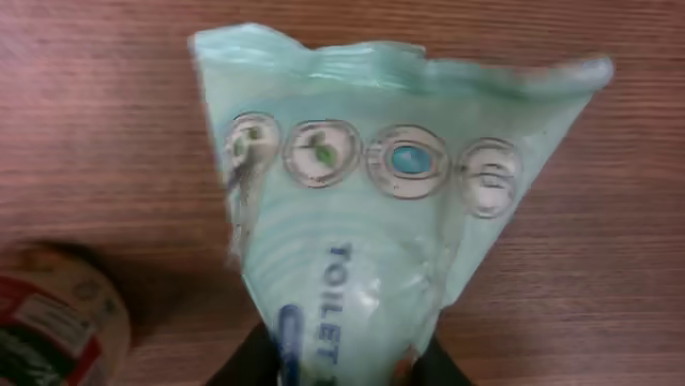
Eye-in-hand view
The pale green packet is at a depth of 3.3 in.
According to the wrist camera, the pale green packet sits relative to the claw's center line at 1.1 in up.
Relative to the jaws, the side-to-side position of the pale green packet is 0.5 in to the right.
